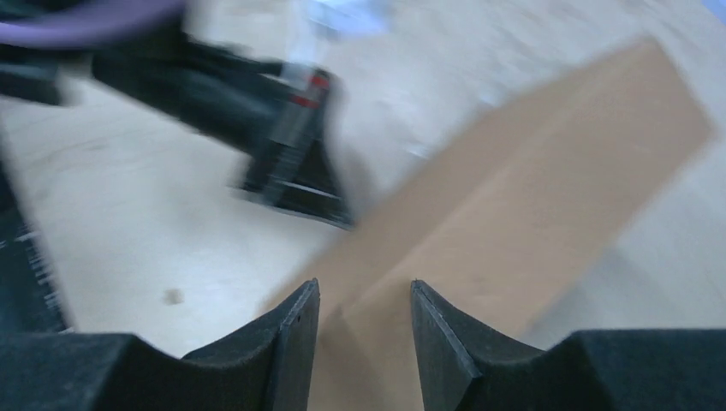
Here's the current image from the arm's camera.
Q1. Is the surface at (x=223, y=318) more than 15 centimetres from where the picture was taken?
[a] No [b] Yes
A1. [b]

Q2. Using depth, how far is the surface at (x=274, y=312) from the surface at (x=613, y=201)?
[a] 26 centimetres [b] 14 centimetres
A2. [b]

Q3. Is the surface at (x=195, y=391) more distant from the camera than 6.5 centimetres?
[a] No [b] Yes
A3. [a]

Q4. For the log: distance between the surface at (x=135, y=26) and the surface at (x=223, y=318)?
[a] 26 centimetres [b] 15 centimetres
A4. [a]

Q5. If I drew a straight line from the surface at (x=391, y=288) to the surface at (x=195, y=391), how long would it be?
[a] 16 centimetres [b] 10 centimetres [c] 39 centimetres [d] 25 centimetres
A5. [b]

